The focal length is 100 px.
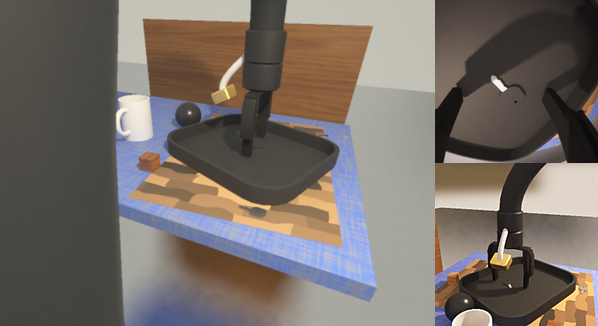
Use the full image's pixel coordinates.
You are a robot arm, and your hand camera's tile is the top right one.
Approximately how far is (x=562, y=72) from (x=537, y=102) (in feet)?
0.169

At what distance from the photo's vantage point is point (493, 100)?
11.8 centimetres

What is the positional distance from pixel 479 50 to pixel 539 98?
3.64 inches

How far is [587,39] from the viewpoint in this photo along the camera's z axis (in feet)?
0.344

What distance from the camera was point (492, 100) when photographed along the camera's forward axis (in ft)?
0.384

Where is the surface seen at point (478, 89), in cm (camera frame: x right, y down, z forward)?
(-4.2, 0.9, 10.7)

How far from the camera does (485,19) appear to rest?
75 millimetres

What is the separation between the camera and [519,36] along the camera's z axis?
0.292 ft

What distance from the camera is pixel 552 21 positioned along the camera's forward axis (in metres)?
0.088

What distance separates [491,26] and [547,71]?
0.076 metres

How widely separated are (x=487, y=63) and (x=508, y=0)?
6.4 cm

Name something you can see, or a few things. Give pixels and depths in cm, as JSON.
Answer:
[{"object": "tray", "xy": [485, 49], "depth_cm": 8.8}, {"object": "key", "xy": [508, 93], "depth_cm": 11.3}, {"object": "coin", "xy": [558, 143], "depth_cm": 23.7}]

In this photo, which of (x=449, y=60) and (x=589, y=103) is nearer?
(x=449, y=60)

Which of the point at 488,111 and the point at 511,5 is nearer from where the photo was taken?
the point at 511,5

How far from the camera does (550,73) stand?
0.379ft

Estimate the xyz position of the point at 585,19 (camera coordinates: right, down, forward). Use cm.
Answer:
(9.3, -7.5, 9.2)

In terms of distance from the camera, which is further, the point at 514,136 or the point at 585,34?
the point at 514,136

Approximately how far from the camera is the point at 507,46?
0.301ft
